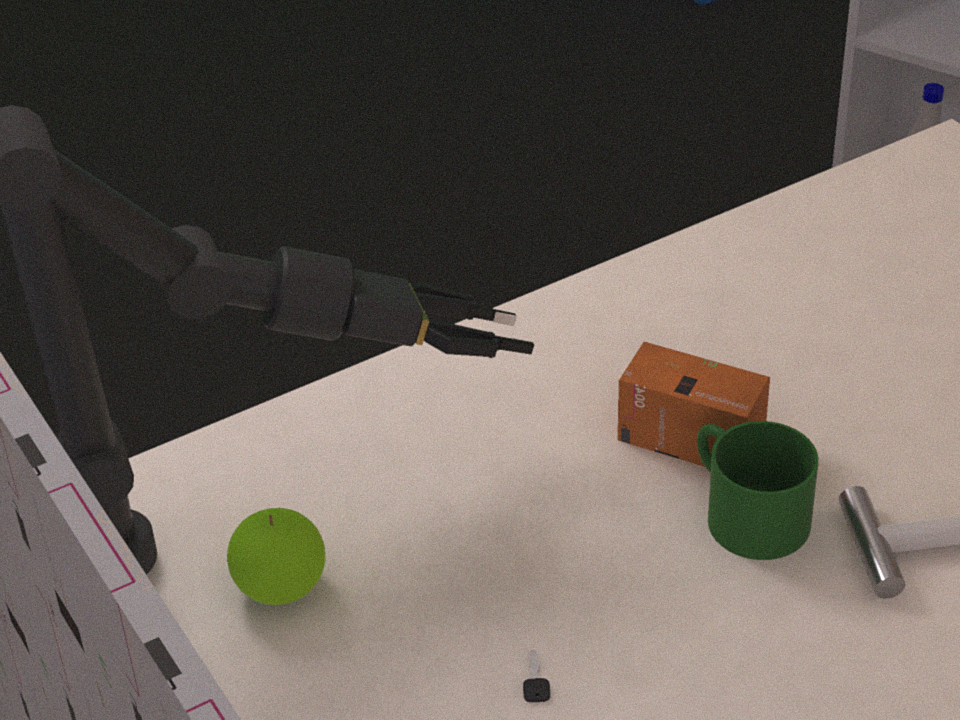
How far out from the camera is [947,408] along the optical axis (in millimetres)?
1811

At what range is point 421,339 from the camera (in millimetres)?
1631

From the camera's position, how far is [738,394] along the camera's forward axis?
1722 mm

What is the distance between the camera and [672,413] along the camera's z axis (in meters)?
1.738

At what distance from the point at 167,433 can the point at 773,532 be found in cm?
170.1

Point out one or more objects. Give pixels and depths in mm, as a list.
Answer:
- mug [764,469]: 1722 mm
- key [535,682]: 1573 mm

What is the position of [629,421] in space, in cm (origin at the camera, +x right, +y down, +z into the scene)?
(13.7, 5.6, 176.9)

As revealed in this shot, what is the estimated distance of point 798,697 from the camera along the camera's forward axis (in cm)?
155.8

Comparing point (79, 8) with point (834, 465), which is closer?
point (834, 465)

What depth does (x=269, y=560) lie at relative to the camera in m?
1.601

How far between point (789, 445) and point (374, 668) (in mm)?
413

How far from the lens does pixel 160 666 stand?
36.98 inches

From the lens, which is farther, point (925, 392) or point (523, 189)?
point (523, 189)

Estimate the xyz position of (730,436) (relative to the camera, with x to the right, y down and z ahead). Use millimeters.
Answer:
(219, 67, 1685)

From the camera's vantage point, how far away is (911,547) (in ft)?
5.450

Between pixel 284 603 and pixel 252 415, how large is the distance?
0.261 metres

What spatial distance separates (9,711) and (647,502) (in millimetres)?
583
